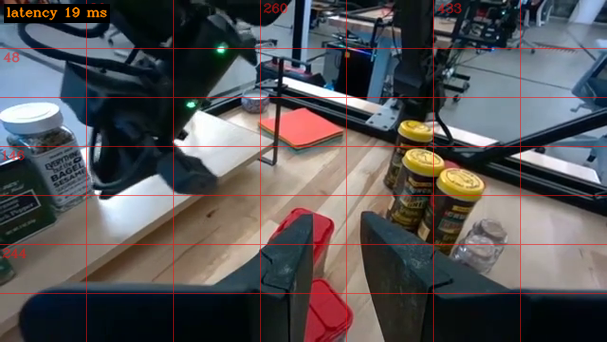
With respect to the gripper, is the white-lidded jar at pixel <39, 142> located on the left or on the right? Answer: left
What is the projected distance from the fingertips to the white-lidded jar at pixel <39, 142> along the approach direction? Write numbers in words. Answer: nineteen centimetres
